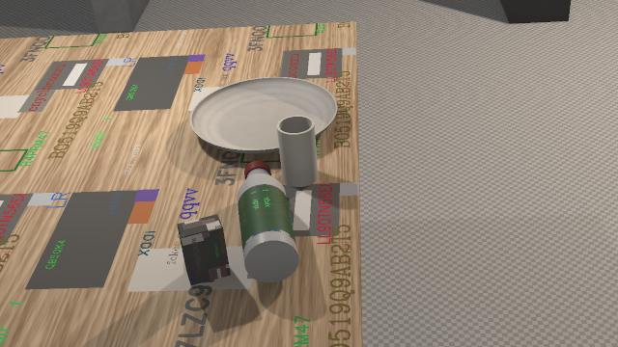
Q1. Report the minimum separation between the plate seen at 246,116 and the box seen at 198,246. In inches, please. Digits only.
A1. 7

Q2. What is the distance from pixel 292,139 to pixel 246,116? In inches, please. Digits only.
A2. 8

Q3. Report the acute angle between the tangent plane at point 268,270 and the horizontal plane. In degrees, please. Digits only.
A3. 90

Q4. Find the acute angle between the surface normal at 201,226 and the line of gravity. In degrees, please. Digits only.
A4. 0

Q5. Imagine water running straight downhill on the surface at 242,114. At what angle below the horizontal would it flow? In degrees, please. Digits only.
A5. 0

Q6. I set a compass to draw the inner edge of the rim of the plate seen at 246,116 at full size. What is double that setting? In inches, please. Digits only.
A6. 7

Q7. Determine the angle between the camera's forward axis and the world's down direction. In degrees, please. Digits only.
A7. 56

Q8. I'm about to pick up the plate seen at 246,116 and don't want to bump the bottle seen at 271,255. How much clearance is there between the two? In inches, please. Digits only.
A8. 2

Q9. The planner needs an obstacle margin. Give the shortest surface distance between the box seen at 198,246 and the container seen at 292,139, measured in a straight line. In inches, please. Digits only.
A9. 6

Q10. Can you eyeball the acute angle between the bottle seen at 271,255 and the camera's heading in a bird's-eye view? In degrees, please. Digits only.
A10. 5

